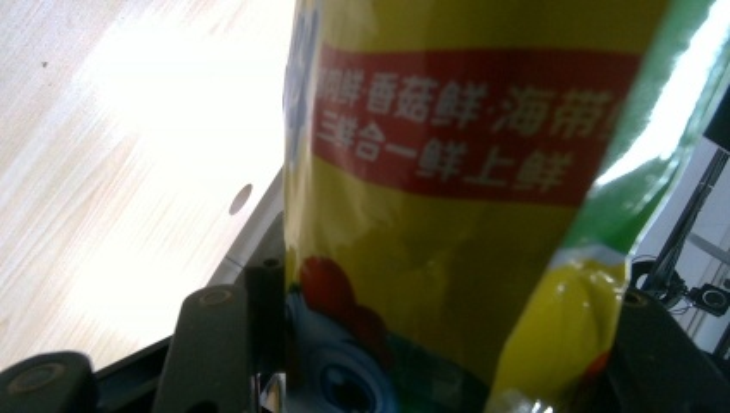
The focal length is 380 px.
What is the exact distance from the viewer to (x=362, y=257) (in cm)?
6.1

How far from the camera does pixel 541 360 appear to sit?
2.36 inches

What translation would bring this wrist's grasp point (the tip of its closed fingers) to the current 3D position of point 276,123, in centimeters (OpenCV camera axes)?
(-12.5, -11.6, 38.0)

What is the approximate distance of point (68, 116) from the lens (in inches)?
7.57

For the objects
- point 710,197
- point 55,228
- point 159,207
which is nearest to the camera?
point 55,228

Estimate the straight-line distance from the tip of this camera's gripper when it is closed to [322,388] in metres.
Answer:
0.053

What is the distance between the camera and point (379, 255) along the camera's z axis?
59mm

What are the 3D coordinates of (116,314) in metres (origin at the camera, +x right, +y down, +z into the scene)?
(-0.242, 0.105, 0.362)

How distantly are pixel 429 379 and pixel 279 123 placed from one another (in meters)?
0.484

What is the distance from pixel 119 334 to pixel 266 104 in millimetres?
293

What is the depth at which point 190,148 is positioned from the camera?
1.063 feet

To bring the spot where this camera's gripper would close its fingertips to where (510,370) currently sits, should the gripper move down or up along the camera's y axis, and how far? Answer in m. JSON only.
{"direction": "down", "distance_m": 0.020}

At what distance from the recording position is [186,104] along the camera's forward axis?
0.933ft

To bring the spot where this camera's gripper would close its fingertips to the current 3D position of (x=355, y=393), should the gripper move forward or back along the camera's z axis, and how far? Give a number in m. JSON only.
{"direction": "back", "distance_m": 0.045}

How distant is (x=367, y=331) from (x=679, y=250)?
286.2 cm

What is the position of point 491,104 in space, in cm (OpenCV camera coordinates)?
(1.6, -1.3, 4.8)

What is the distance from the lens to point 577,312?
0.197ft

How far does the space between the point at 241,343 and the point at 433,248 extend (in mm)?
36

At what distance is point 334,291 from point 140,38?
0.219 metres

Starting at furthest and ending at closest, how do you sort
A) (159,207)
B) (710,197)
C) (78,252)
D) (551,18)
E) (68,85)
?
(710,197), (159,207), (78,252), (68,85), (551,18)

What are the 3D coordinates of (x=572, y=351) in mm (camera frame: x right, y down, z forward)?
(34, 24, 61)

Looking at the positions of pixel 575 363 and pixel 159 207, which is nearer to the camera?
pixel 575 363

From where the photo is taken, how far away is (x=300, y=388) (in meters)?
0.074

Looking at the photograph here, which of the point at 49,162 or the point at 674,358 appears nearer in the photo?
the point at 674,358

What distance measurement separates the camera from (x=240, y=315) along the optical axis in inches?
2.77

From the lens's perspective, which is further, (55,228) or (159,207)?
(159,207)
